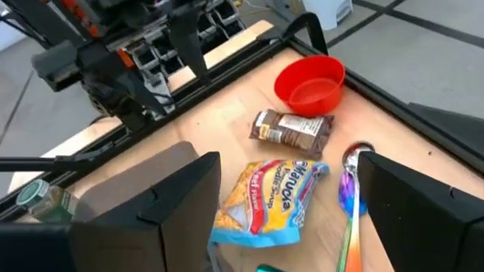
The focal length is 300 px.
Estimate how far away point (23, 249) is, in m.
0.035
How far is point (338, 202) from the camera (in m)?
0.371
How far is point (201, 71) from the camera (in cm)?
31.7
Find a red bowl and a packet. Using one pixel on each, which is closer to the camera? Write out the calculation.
Red bowl: pixel (310, 81), depth: about 54.2 cm
Packet: pixel (261, 212), depth: about 34.1 cm
Comparison: 34.1 < 54.2
Answer: packet
